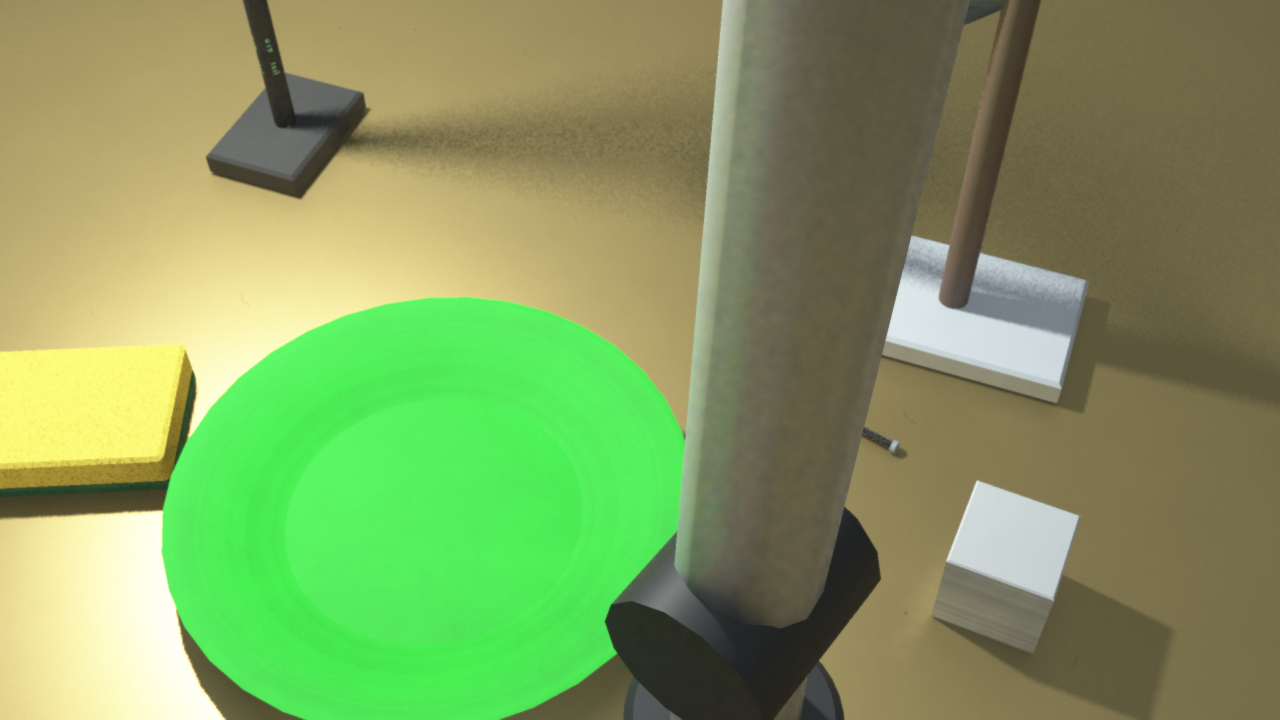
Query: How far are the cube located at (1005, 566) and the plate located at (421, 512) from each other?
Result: 26.5 centimetres.
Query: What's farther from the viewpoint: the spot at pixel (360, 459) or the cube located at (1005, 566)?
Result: The spot at pixel (360, 459).
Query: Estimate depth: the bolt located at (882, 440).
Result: 70.1 centimetres.
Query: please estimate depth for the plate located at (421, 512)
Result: 67.6 centimetres.
